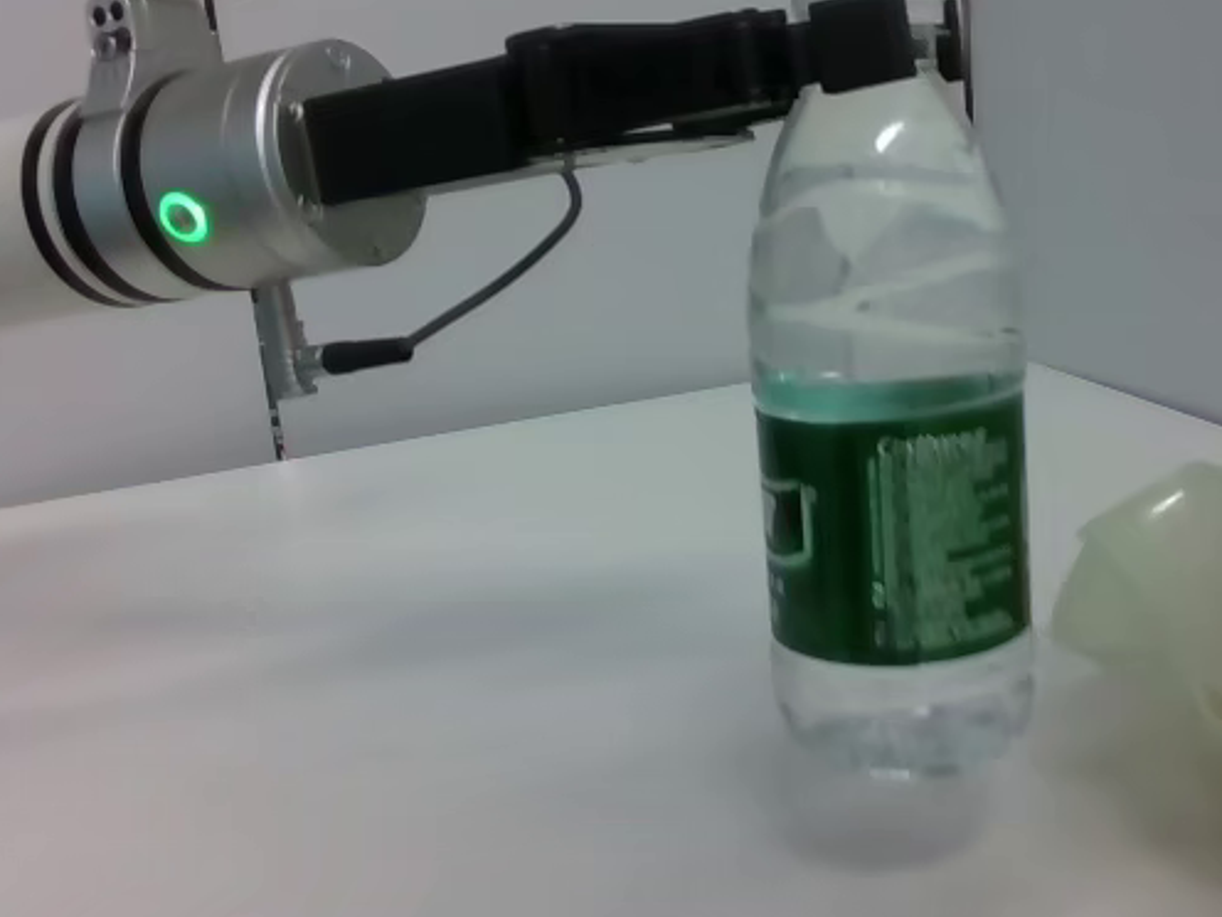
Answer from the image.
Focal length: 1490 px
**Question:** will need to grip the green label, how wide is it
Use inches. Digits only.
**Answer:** 2.1

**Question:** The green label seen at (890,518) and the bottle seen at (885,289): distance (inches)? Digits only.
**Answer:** 1.8

